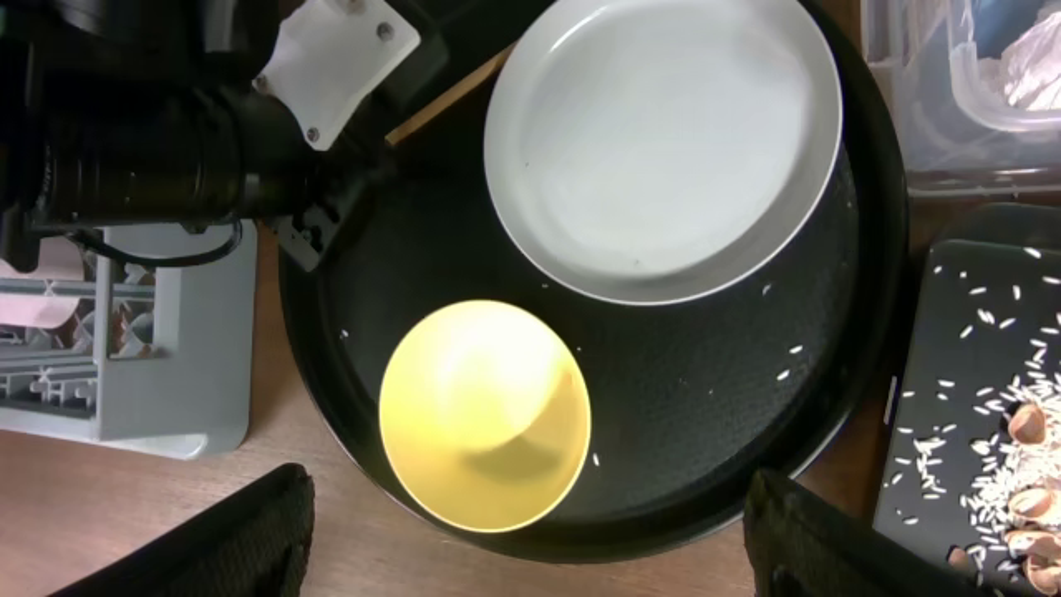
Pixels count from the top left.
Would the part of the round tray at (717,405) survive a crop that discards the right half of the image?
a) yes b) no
b

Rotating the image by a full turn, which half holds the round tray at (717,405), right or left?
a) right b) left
a

